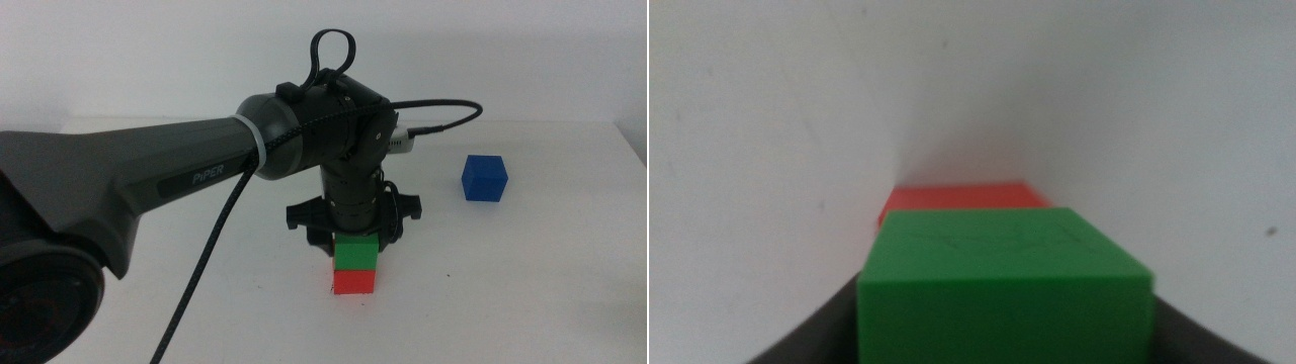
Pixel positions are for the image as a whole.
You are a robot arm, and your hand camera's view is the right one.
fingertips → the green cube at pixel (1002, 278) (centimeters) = 3.6
